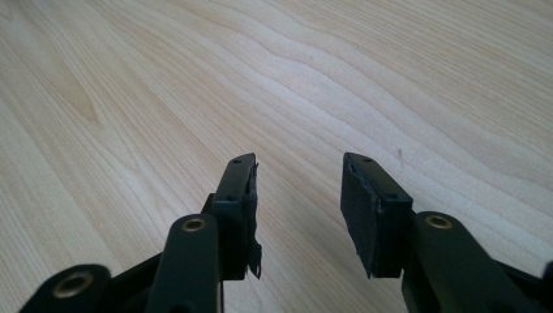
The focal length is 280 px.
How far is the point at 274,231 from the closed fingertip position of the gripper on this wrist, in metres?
0.042

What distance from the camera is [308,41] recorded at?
175 millimetres

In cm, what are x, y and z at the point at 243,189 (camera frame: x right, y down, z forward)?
(-0.9, 0.9, 7.7)

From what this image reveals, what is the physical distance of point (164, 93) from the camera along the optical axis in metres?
0.179

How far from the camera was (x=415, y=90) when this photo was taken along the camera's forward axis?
0.501 feet

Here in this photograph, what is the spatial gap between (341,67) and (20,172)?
0.687 feet

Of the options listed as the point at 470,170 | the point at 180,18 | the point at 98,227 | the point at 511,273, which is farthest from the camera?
the point at 180,18

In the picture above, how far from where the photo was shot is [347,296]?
0.126 metres

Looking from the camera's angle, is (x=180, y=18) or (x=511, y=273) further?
(x=180, y=18)

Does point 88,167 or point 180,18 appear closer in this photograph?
point 88,167

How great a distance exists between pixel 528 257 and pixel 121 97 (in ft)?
0.762

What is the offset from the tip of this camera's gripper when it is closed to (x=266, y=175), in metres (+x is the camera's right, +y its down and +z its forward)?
(-0.014, 0.004, 0.038)

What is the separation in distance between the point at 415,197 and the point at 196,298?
0.118 metres

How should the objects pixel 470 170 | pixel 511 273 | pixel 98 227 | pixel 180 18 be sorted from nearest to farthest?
pixel 511 273, pixel 470 170, pixel 98 227, pixel 180 18

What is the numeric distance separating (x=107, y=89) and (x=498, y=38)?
238 millimetres

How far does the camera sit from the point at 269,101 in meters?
0.165

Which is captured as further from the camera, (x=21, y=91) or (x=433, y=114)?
(x=21, y=91)

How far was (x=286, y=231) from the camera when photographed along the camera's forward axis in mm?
139

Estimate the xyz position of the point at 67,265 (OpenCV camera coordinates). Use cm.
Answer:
(-11.3, 5.9, 15.2)

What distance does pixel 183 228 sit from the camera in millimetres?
67

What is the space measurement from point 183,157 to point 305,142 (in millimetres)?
70

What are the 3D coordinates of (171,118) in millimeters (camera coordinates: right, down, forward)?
(-64, -23, 172)

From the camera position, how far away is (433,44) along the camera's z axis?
0.160 metres

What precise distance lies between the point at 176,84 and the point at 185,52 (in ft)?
0.080

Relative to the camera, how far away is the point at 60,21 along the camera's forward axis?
0.220 m

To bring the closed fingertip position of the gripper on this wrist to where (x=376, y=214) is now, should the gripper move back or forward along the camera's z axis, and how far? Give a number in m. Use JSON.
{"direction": "back", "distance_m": 0.041}

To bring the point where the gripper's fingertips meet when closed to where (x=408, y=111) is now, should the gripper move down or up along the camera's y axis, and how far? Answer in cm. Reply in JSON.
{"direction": "up", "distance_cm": 3.0}
